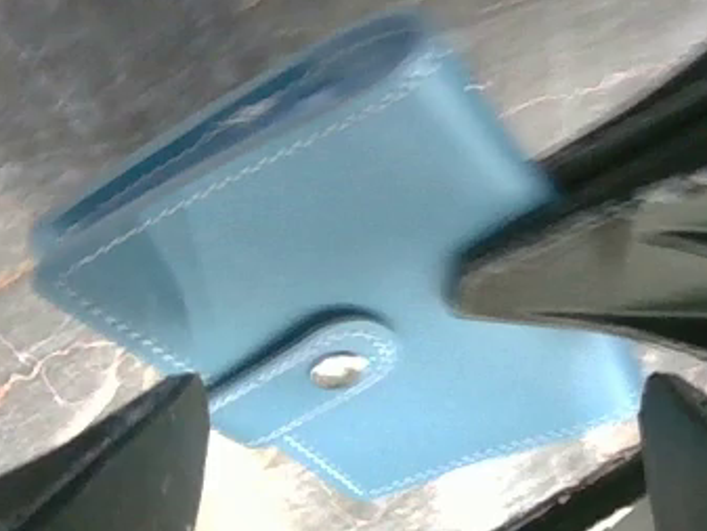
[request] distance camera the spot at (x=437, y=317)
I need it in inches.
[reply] Approximately 6.5 inches.
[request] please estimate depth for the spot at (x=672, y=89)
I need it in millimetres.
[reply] Approximately 146 millimetres.
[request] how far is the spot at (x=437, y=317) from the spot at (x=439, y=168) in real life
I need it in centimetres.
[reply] Approximately 3.6 centimetres.
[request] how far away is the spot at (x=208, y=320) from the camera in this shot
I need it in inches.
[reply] Approximately 6.3 inches.
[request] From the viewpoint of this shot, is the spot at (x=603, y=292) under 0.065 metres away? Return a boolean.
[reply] False
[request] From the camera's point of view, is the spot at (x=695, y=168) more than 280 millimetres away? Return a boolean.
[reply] False
